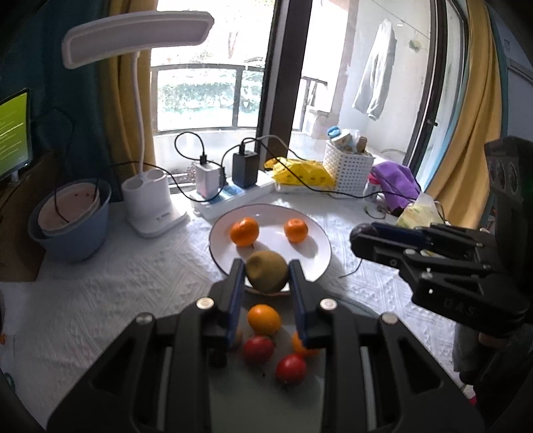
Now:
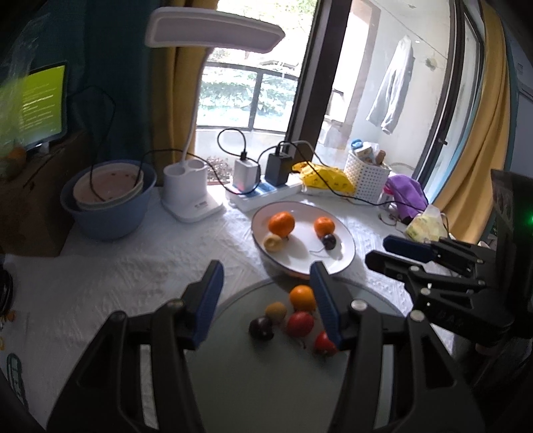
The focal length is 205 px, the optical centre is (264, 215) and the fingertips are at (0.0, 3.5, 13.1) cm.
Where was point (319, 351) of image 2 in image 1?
[279, 381]
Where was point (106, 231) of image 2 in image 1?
[71, 254]
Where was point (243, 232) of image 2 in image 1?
[205, 243]
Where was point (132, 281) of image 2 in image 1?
[95, 302]
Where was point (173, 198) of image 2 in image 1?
[133, 213]
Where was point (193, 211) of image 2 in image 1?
[155, 224]
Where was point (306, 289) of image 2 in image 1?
[267, 309]
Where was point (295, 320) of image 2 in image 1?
[252, 346]
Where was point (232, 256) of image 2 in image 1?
[191, 271]
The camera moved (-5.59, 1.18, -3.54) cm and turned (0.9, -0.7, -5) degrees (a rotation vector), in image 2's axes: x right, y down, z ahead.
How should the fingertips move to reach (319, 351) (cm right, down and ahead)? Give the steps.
In image 1: (279, 381)
Lens distortion: too large to triangulate
Depth ~ 17.8 cm
Right of the camera ~ 5.9 cm
Down from the camera ~ 14.7 cm
From the fingertips = (right, down, depth) - fingertips = (5.9, 14.7, 17.8) - (0.0, 3.5, 13.1) = (5.9, 11.2, 4.7) cm
Between the fingers? no
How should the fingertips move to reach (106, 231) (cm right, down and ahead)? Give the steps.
In image 1: (71, 254)
Lens distortion: too large to triangulate
Depth ~ 22.4 cm
Right of the camera ~ -22.4 cm
Down from the camera ~ 2.4 cm
From the fingertips = (right, down, depth) - fingertips = (-22.4, 2.4, 22.4) - (0.0, 3.5, 13.1) = (-22.4, -1.1, 9.3) cm
Between the fingers? no
